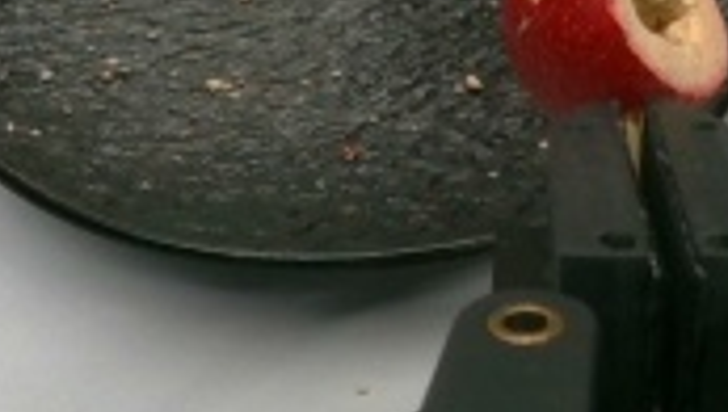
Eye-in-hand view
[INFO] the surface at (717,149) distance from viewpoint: 88 mm
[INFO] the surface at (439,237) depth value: 180 mm
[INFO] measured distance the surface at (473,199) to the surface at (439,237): 17 mm
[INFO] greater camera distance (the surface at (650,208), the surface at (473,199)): the surface at (473,199)
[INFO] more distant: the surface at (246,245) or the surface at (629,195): the surface at (246,245)
